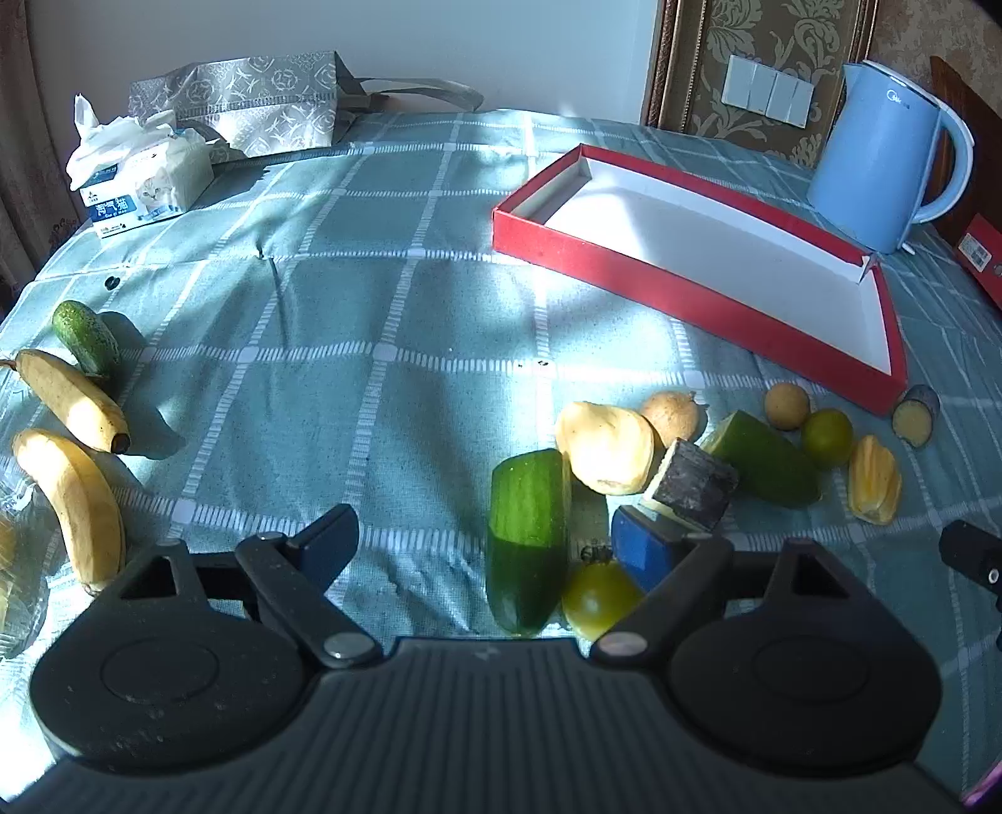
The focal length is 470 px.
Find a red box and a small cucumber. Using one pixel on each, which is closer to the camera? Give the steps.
Red box: at (645, 216), depth ≈ 37.3 cm
Small cucumber: at (530, 487), depth ≈ 17.5 cm
Depths: 17.5 < 37.3
Closer to the camera: small cucumber
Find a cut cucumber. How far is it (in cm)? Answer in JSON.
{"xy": [777, 473], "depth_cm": 19.0}
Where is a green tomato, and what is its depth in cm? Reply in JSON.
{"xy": [600, 595], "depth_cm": 15.1}
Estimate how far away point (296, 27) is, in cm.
53.4
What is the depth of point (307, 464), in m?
0.210
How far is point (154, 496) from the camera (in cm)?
19.3
